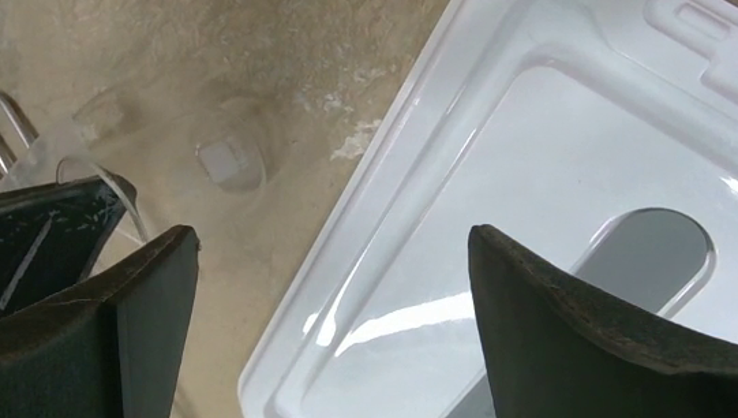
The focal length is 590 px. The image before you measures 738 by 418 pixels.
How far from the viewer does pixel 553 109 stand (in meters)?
0.206

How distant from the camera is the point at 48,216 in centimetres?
21.9

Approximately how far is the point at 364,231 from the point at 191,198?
9.8 centimetres

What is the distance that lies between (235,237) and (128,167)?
67 mm

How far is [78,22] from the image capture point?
27.4cm

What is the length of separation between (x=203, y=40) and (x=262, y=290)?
0.416 ft

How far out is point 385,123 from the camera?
236 millimetres

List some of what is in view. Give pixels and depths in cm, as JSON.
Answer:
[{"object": "white lid", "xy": [622, 180], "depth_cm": 20.7}]

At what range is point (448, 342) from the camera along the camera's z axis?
0.260 meters

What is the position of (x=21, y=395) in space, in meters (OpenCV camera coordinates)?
(-0.040, 0.021, 0.067)

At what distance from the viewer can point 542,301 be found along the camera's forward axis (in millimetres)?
100

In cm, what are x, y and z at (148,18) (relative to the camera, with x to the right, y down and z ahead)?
(-10.1, -8.7, 26.1)

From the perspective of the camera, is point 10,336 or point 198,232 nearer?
point 10,336

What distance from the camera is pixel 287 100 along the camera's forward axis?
0.840 ft

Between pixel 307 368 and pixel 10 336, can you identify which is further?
pixel 307 368

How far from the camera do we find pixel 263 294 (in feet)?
0.999

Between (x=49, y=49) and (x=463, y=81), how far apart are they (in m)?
0.211

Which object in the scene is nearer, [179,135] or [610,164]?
[610,164]
